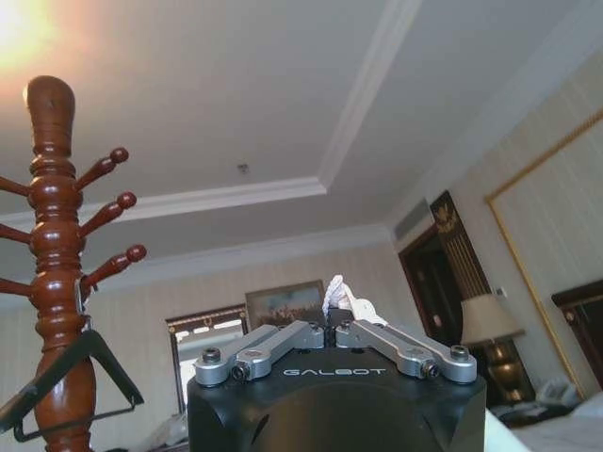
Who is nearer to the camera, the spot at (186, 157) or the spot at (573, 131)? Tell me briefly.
It's the spot at (573, 131).
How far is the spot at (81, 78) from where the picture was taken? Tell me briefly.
It's 5.7 feet away.
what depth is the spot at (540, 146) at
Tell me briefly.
Maybe 7.6 feet.
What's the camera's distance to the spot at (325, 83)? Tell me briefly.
Depth: 7.2 feet.
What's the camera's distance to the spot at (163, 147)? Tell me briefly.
That's 7.7 feet.
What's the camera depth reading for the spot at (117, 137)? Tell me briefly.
Estimated at 7.1 feet.
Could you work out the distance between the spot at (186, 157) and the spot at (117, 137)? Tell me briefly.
1.5 feet or so.
